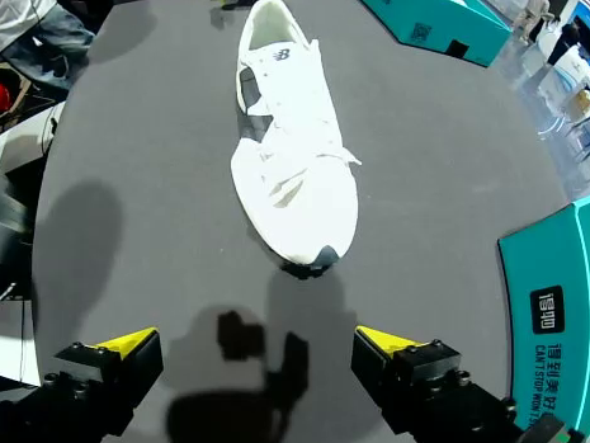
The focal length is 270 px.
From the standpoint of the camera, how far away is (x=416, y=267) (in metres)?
0.272

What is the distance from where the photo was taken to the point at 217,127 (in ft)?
0.983

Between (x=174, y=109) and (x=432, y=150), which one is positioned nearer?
(x=174, y=109)

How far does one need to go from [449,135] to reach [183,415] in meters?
0.493

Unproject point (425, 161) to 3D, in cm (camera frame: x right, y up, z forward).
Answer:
(17.5, 7.9, 32.2)

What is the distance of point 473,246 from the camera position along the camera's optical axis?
292mm

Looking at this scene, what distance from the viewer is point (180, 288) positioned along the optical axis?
0.771 feet

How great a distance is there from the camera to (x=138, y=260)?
0.237 metres

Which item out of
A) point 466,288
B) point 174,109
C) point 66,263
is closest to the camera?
point 66,263

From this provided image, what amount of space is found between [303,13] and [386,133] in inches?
12.85

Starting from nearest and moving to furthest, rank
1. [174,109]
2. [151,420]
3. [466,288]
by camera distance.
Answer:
[151,420]
[466,288]
[174,109]

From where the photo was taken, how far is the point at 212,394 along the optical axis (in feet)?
0.673

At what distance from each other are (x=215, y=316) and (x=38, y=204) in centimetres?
29.1

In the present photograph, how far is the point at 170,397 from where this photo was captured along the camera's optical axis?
0.197 metres

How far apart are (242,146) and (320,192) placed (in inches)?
4.81

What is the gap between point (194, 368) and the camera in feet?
0.693

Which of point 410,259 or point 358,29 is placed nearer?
point 410,259

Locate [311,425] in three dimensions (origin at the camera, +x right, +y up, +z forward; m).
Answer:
(0.024, -0.195, 0.206)

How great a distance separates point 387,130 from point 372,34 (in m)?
0.260

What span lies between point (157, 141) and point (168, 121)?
3.3cm

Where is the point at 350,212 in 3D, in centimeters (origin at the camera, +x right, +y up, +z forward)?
(4.6, 0.8, 22.0)

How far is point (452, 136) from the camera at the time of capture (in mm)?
350

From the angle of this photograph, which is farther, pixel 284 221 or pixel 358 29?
pixel 358 29
